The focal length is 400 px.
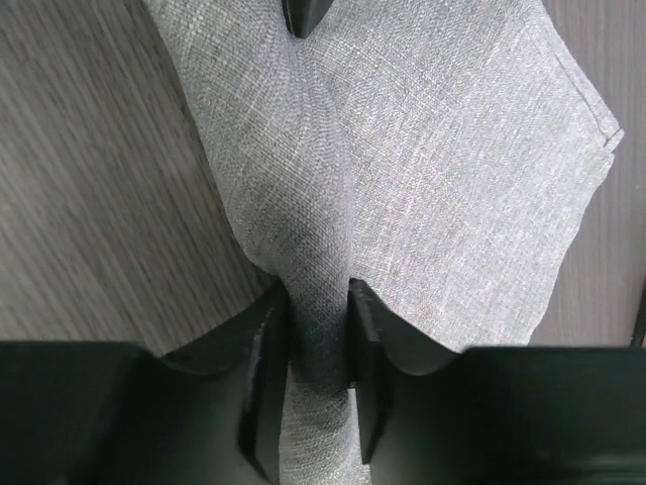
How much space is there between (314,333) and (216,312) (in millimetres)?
37

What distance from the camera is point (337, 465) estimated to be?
13.9 cm

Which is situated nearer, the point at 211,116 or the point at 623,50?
the point at 211,116

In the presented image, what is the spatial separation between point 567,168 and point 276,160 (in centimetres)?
21.4

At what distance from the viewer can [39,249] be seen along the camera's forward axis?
10.7 cm

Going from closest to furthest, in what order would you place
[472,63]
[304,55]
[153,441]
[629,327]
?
[153,441]
[304,55]
[472,63]
[629,327]

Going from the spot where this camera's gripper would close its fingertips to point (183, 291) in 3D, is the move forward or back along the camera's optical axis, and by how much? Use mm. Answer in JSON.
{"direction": "back", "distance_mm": 19}

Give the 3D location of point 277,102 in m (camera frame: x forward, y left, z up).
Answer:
(0.109, 0.013, 0.039)

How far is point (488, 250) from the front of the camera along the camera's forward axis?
8.41 inches

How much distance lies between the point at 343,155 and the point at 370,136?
0.035 meters

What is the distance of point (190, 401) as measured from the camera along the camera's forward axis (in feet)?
0.160

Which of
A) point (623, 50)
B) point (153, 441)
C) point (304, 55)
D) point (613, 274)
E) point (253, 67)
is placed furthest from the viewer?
point (613, 274)

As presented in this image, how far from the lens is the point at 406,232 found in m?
0.177

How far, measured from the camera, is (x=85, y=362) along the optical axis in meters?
0.034

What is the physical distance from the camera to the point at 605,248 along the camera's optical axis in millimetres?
299

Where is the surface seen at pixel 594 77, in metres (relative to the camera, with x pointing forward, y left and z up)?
(0.243, -0.167, 0.102)

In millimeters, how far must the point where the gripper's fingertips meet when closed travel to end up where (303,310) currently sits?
26

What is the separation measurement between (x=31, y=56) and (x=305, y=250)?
0.283 feet

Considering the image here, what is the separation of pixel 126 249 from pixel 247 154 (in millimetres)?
47

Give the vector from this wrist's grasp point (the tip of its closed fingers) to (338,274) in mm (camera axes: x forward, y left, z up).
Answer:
(-23, -7, 8)

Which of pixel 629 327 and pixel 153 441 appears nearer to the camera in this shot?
pixel 153 441

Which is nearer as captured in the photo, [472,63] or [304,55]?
[304,55]

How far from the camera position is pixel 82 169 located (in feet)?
0.356

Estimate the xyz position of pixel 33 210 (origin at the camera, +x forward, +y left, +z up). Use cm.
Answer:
(10.4, 7.8, 0.8)

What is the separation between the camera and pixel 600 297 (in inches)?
12.26

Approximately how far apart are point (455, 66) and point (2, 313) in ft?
0.621

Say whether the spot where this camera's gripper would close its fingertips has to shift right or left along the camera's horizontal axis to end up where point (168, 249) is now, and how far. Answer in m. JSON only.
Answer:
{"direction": "left", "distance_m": 0.047}
